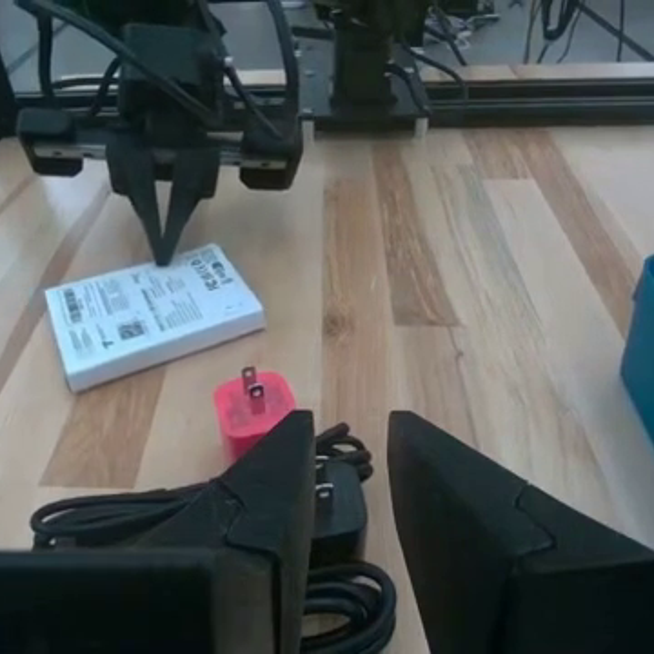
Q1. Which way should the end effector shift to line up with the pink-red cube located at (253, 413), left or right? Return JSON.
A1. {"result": "left"}

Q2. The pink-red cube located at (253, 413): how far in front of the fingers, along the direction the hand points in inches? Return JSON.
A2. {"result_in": 5.3}

